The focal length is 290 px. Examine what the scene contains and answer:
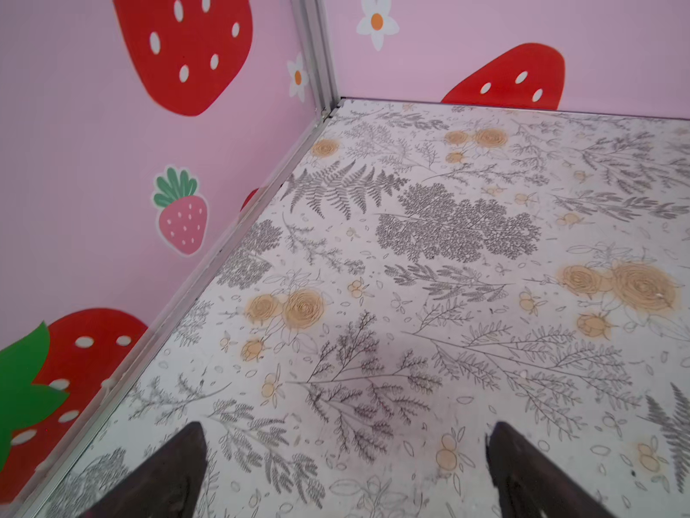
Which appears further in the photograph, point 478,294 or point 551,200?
point 551,200

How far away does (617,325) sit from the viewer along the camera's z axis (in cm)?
20.7

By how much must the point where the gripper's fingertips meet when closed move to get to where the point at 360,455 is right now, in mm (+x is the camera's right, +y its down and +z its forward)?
(8, 71, 99)

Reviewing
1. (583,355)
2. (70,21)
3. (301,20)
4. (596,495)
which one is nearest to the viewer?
(596,495)

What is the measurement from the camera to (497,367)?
0.206 meters

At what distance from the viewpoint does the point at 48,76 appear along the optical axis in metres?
0.226

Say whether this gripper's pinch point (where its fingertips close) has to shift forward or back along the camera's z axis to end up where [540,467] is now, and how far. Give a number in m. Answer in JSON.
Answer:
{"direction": "back", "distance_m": 0.025}

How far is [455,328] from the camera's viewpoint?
0.229 meters

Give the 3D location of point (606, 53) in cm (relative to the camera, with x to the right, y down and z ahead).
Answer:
(28.2, -20.7, 31.3)

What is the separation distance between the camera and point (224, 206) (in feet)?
1.236

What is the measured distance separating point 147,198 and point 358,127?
277 millimetres

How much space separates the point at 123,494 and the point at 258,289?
0.756 ft

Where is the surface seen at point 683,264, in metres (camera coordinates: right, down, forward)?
(0.269, 0.004, 0.223)

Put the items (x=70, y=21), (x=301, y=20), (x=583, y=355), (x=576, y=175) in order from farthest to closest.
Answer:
(x=301, y=20) > (x=576, y=175) > (x=70, y=21) > (x=583, y=355)

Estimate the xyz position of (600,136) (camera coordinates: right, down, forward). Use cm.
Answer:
(28.4, -12.7, 31.9)

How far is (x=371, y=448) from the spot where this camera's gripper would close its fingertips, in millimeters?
121

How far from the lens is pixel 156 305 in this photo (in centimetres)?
32.1

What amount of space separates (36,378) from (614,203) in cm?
53.4

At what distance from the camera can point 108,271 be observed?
283 millimetres

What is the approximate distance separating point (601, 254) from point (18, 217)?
468 millimetres

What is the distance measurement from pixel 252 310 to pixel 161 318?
10.9 centimetres

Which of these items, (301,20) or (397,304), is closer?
(397,304)

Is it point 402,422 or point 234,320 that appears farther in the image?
point 234,320

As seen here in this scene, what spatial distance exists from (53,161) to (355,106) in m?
0.361

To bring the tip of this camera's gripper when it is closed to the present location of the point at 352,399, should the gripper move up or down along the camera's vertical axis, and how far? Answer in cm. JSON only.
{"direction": "down", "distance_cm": 4.5}

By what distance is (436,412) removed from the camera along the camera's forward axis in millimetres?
198

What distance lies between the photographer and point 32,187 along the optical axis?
0.757 feet
